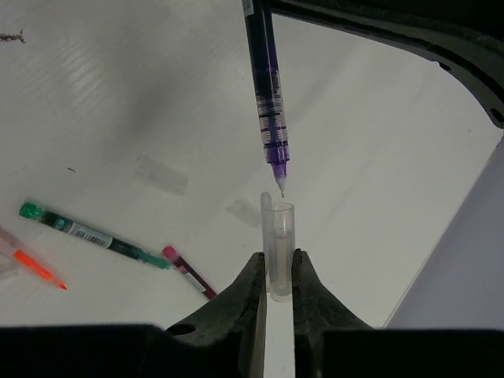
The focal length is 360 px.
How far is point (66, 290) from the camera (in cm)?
25.6
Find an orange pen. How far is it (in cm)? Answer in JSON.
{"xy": [9, 249], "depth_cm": 22.0}
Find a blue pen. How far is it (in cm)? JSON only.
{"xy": [257, 9], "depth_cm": 12.2}
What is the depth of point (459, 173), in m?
0.673
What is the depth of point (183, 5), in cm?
25.4
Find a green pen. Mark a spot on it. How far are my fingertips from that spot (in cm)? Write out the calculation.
Where the fingertips would meet: at (281, 259), depth ≈ 14.9 cm
Green pen: at (31, 210), depth ≈ 22.2 cm
Ahead = object depth - fingertip depth = 22.2 - 14.9 = 7.3 cm
Right of the fingertips ≈ -15.8 cm
Down from the fingertips ≈ -2.1 cm
Straight-line distance = sqrt(ahead^2 + right^2 + down^2) = sqrt(7.3^2 + (-15.8)^2 + (-2.1)^2) = 17.5 cm
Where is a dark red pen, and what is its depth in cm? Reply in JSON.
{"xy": [169, 252], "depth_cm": 30.3}
